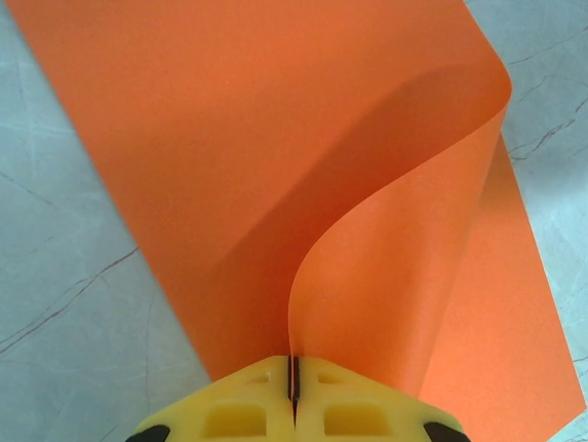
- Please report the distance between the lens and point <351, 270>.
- 10 centimetres
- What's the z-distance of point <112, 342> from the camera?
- 8 centimetres
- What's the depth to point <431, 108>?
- 10 centimetres
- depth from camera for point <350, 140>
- 9 centimetres
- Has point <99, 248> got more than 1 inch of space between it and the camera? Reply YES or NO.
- YES
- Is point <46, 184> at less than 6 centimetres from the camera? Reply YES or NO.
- NO
